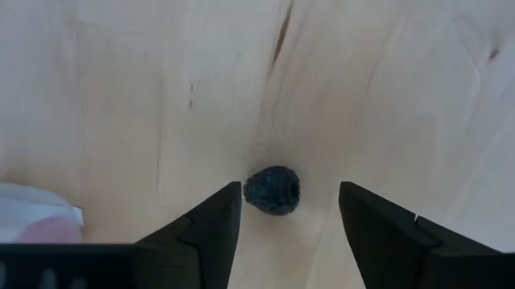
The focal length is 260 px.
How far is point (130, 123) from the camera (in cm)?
12.9
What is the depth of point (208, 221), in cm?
7.3
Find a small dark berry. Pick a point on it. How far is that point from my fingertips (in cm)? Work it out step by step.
Where the fingertips would meet: at (284, 192), depth ≈ 11.0 cm
Small dark berry: at (272, 190), depth ≈ 11.8 cm
Ahead = object depth - fingertip depth = 11.8 - 11.0 = 0.8 cm
Right of the fingertips ≈ -0.4 cm
Down from the fingertips ≈ 0.1 cm
Distance = sqrt(ahead^2 + right^2 + down^2) = sqrt(0.8^2 + (-0.4)^2 + 0.1^2) = 0.9 cm
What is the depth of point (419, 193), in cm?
12.7
